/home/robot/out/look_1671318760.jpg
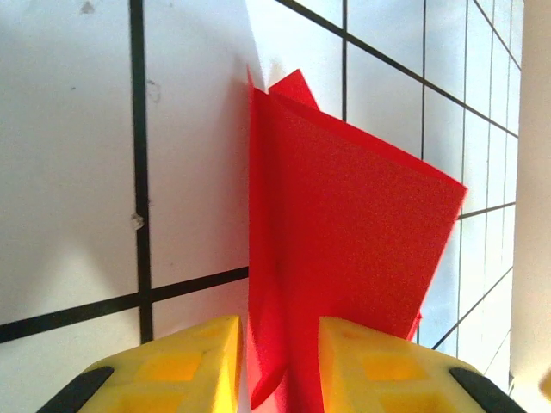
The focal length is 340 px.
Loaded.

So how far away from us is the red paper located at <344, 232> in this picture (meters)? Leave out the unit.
0.088
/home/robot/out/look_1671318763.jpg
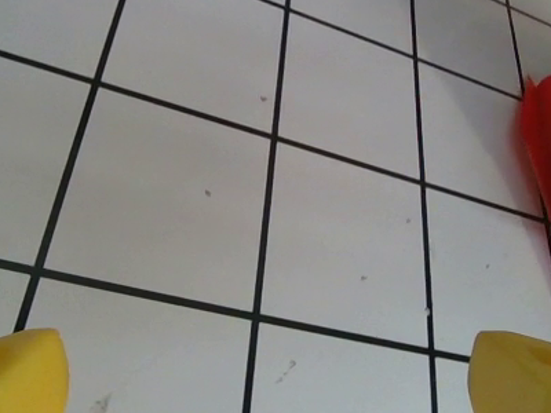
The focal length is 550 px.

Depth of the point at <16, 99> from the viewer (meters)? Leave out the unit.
0.249
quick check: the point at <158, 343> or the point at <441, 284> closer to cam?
point at <158, 343>
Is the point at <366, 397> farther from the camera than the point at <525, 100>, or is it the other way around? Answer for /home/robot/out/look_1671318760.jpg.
point at <525, 100>
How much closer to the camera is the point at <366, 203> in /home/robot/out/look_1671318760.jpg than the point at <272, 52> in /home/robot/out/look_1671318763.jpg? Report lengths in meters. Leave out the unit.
0.244
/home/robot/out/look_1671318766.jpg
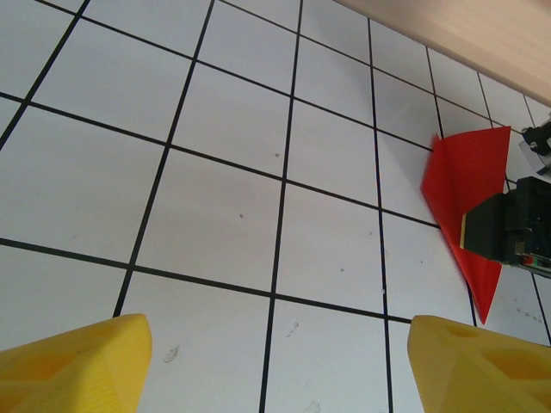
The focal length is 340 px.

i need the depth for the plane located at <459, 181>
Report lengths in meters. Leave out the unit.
0.368
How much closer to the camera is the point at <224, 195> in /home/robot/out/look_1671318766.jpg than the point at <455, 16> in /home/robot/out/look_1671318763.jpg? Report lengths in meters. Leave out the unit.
0.151
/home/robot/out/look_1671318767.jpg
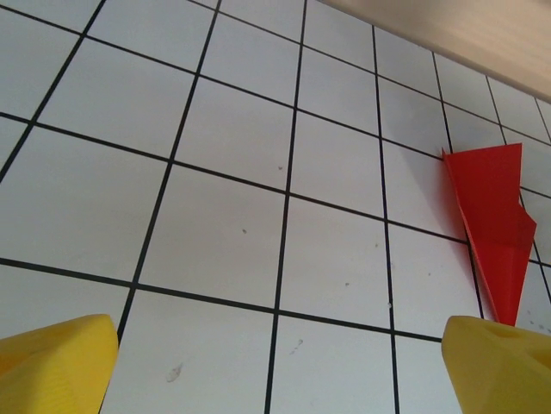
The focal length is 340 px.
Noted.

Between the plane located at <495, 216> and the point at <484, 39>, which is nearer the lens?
plane located at <495, 216>
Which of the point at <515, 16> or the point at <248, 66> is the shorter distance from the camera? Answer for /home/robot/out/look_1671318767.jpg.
point at <248, 66>
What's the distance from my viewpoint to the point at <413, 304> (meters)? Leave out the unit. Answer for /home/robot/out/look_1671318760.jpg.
0.076
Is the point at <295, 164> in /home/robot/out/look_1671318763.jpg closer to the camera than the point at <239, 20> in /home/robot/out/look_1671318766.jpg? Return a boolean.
true
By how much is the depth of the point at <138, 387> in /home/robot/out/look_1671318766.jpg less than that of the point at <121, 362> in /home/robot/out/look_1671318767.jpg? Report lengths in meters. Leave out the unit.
0.113
